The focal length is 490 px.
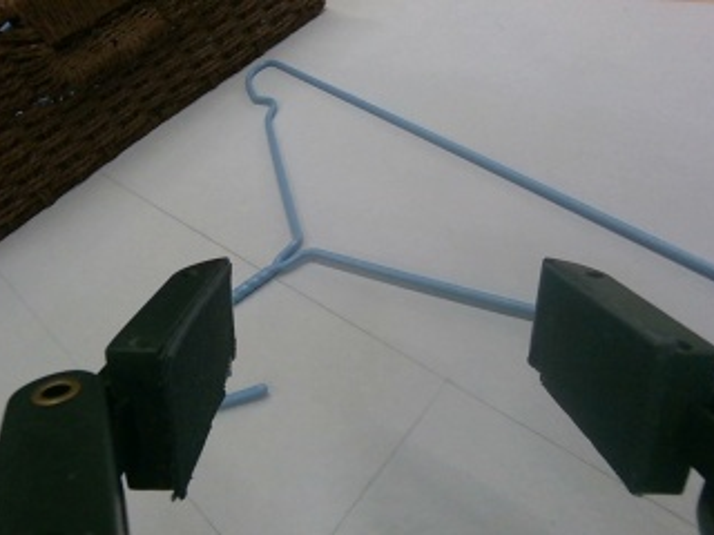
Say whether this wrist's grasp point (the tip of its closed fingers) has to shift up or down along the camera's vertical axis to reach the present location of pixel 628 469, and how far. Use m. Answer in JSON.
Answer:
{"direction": "down", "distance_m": 0.024}

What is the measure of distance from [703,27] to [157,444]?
1.176ft

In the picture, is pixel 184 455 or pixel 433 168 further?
pixel 433 168

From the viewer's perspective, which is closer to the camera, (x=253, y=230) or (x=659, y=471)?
(x=659, y=471)

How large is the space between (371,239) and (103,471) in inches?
7.66

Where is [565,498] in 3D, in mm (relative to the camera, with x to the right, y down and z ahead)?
(64, 71, 151)

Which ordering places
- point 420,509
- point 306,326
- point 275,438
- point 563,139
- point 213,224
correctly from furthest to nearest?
1. point 213,224
2. point 563,139
3. point 306,326
4. point 275,438
5. point 420,509

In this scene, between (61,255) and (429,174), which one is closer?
(429,174)

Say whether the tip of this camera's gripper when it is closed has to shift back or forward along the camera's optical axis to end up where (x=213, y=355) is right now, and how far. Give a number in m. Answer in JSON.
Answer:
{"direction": "back", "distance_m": 0.026}

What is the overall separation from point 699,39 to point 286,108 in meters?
0.25

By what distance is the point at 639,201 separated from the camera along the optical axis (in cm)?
21.7

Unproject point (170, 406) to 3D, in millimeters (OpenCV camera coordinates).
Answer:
(-27, 20, 68)

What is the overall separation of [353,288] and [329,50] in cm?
24.0

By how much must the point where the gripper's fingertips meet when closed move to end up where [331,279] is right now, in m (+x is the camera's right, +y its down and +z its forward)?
(-0.017, -0.001, 0.116)

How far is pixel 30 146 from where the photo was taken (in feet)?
1.00

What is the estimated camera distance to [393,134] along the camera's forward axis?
290 mm

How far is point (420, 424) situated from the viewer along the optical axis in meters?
0.17

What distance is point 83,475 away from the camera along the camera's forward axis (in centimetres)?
5.0

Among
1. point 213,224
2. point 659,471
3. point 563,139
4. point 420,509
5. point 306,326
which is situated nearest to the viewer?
point 659,471

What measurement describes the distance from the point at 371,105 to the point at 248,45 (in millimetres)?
144

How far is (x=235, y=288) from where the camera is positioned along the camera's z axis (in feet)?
0.77

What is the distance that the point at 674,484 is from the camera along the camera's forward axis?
73 mm

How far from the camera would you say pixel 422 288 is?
21.3 centimetres

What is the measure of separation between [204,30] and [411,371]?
1.008 feet

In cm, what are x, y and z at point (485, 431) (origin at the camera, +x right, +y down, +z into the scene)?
(4.4, 5.7, 16.9)

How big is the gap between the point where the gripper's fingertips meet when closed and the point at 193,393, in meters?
0.05

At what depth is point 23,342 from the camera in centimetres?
24.8
